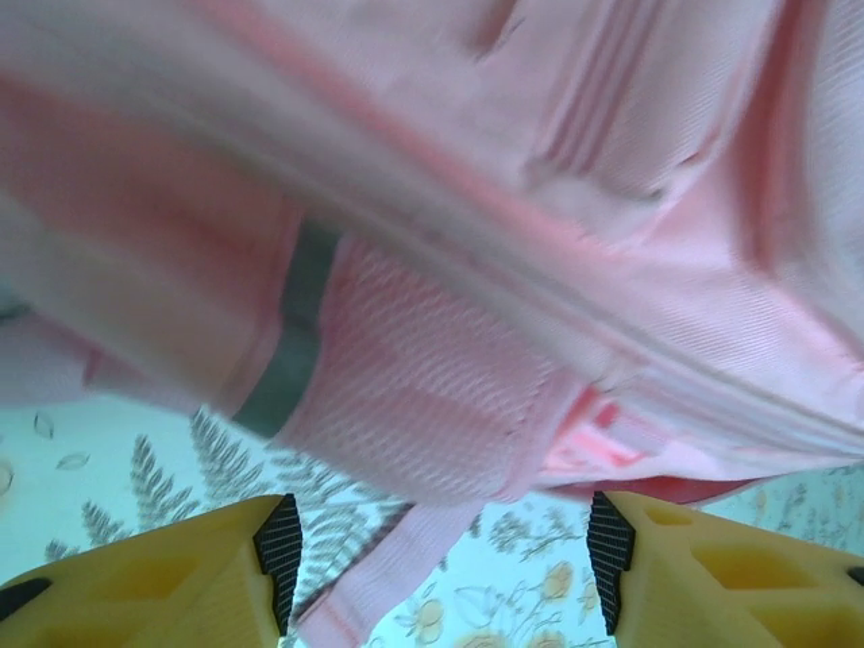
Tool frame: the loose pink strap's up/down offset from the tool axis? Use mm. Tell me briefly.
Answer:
99 mm down in the tool frame.
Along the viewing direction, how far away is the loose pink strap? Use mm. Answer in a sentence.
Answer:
It's roughly 198 mm from the lens.
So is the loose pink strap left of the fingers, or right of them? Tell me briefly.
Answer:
Hmm, left.
